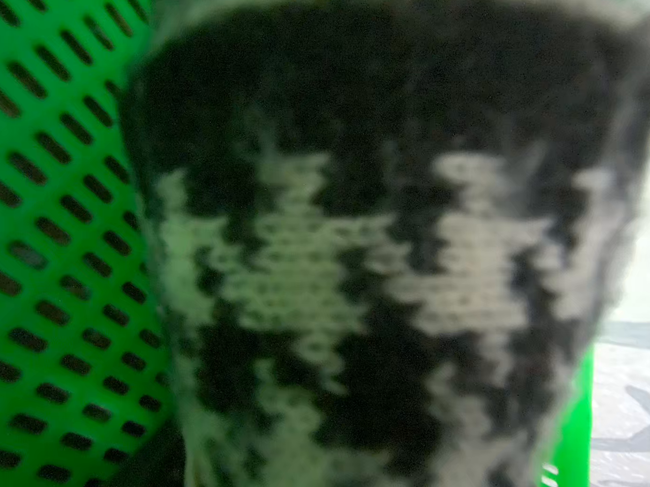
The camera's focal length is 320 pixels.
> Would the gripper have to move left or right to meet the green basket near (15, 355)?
From what I can see, left.
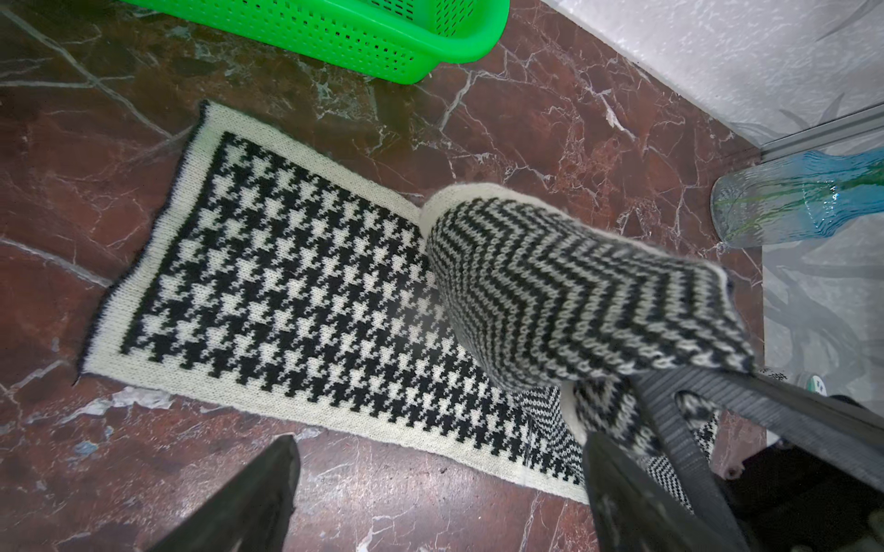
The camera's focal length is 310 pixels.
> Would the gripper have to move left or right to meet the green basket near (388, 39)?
From what I can see, left.
